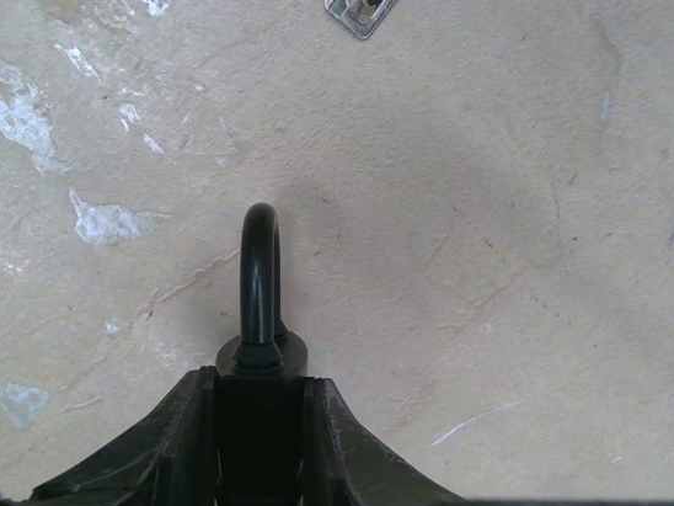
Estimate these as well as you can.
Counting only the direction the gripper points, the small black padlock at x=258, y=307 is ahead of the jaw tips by 0.6 centimetres.
